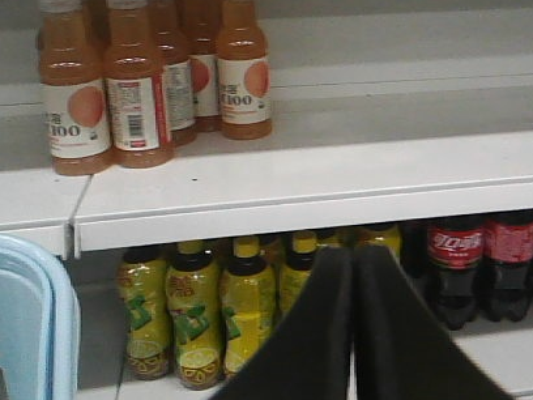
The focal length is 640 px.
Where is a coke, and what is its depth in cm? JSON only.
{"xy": [453, 237], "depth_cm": 87.4}
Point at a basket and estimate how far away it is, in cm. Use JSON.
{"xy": [7, 303], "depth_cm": 32.9}
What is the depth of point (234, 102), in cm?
79.7
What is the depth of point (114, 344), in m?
0.906
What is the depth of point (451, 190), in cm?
68.8
